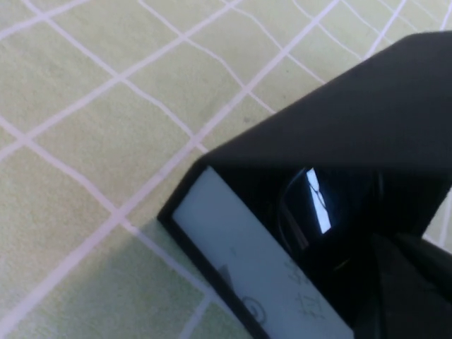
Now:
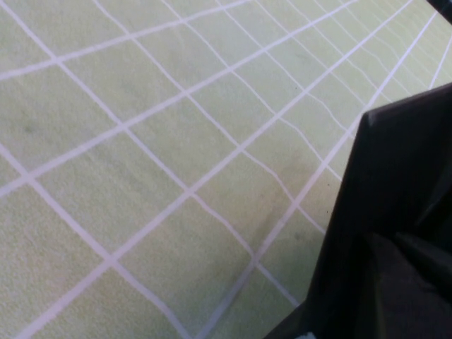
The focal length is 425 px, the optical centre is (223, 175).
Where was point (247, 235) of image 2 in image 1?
[186, 117]
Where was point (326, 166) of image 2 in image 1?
[286, 54]
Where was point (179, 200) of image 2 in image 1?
[107, 85]
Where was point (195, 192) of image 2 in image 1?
[126, 77]
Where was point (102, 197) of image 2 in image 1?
[16, 82]
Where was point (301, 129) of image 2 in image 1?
[258, 18]
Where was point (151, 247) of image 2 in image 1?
[71, 127]
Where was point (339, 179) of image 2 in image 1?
[301, 66]
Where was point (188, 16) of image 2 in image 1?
out of view
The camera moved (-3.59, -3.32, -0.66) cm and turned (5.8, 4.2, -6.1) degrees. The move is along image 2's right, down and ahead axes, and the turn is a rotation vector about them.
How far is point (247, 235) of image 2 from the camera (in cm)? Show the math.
Same point in image 1: (186, 117)
Lens distortion: small
With the camera's turn undone = (186, 117) rotated by (-5.8, -4.2, 6.1) degrees = (159, 155)
Parallax in x = 159 - 247 = -88 px
Pixels from centre = 159 - 223 = -64 px
Depth = (focal length * move right - pixels from centre * move ahead) / parallax = (425 * (-3.59) - (-64) * (-0.66)) / (-88) = (-1525.75 - 42.24) / (-88) = -1567.99 / (-88) = 17.8 cm
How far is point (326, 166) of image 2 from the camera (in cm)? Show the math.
Same point in image 1: (286, 54)
Lens distortion: small
With the camera's turn undone = (286, 54) rotated by (-5.8, -4.2, 6.1) degrees = (263, 106)
Parallax in x = 263 - 326 = -63 px
Pixels from centre = 263 - 223 = 40 px
Depth = (focal length * move right - pixels from centre * move ahead) / parallax = (425 * (-3.59) - 40 * (-0.66)) / (-63) = (-1525.75 - (-26.4)) / (-63) = -1499.35 / (-63) = 23.8 cm
